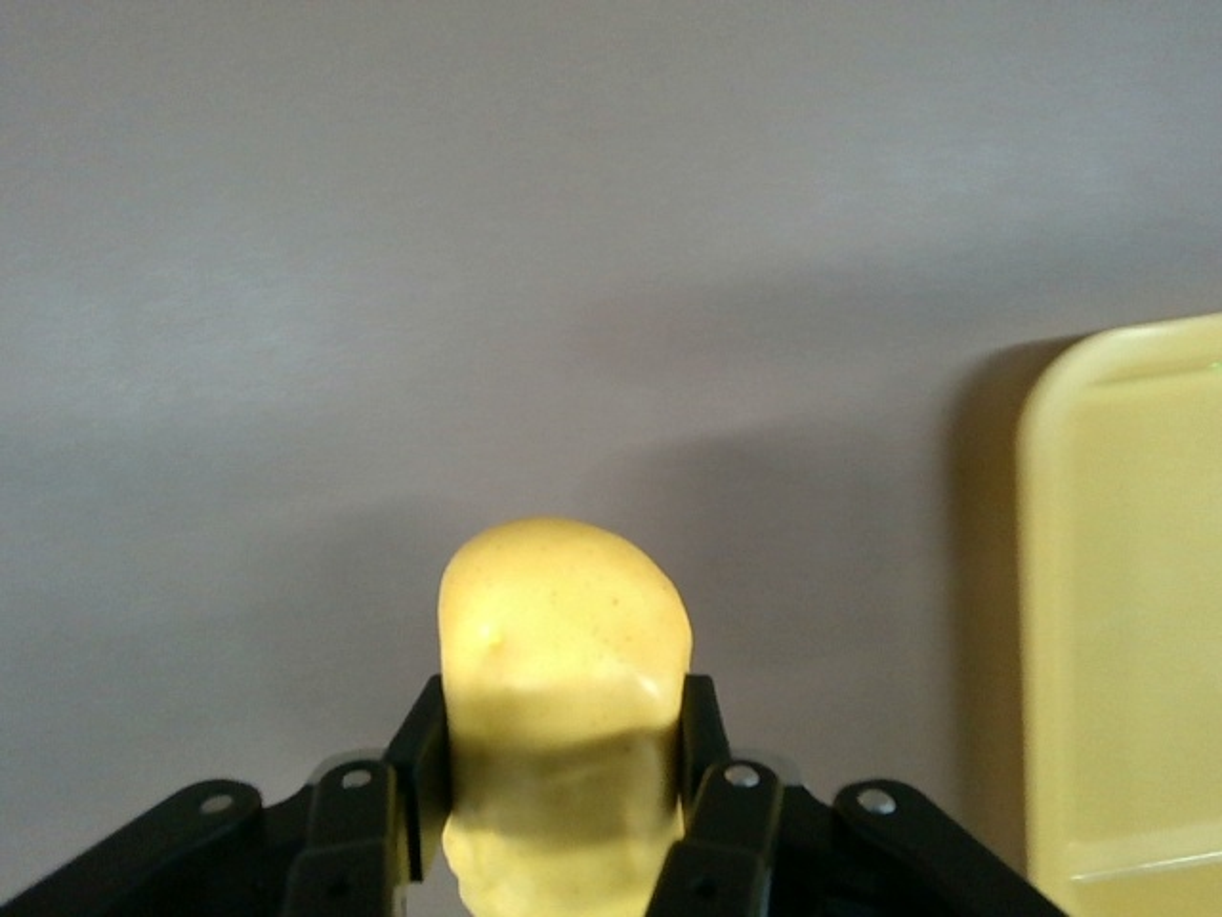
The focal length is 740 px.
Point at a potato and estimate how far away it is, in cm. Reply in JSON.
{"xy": [564, 640], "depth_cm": 13.6}
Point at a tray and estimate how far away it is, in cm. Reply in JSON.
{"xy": [1127, 612], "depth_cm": 27.5}
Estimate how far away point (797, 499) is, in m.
0.266
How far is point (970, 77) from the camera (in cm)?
24.3
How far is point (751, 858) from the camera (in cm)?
8.9
